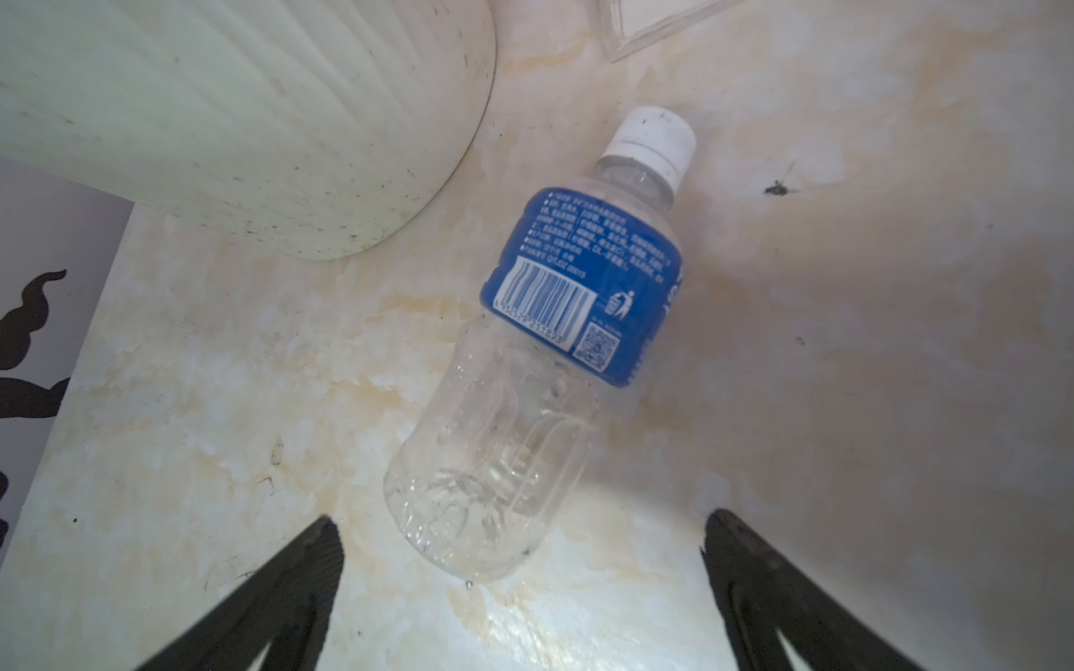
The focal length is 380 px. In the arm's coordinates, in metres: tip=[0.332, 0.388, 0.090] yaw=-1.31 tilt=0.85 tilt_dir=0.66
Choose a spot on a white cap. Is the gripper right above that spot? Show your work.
White cap: at (654, 138)
Spot straight below the gripper: (587, 495)
Gap right in the image ≈ 0.043 m
Gap up in the image ≈ 0.115 m
Image right, in the arm's axes = (cos(yaw), sin(yaw)) = (cos(-1.31), sin(-1.31)) = (0.258, -0.966)
Image up, in the arm's axes = (-sin(yaw), cos(yaw)) = (0.966, 0.258)
Move = gap right × image right + gap up × image up = 0.043 × (0.258, -0.966) + 0.115 × (0.966, 0.258) = (0.122, -0.012) m
Goal = tip + move = (0.332, 0.388) + (0.122, -0.012) = (0.454, 0.376) m
Distance to move = √(0.122² + (-0.012)²) = 0.123 m
Lined up (within 0.02 m)? 0.123 ≥ 0.02, so no
